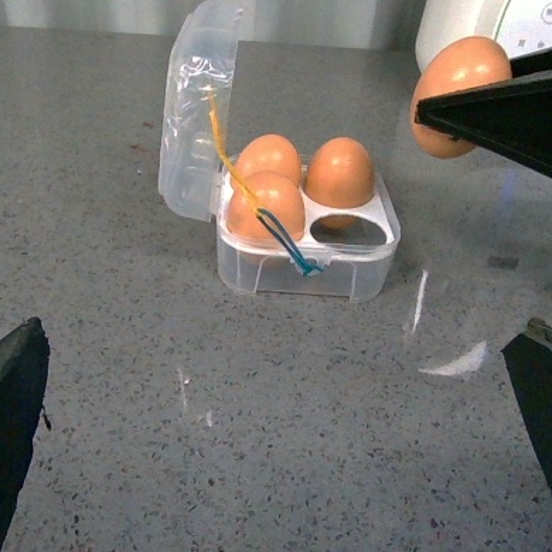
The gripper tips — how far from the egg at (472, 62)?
Distance is 8.1 inches.
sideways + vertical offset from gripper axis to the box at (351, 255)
It's 2.2 inches right and 3.6 inches down.
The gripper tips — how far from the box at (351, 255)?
Distance is 7.8 inches.
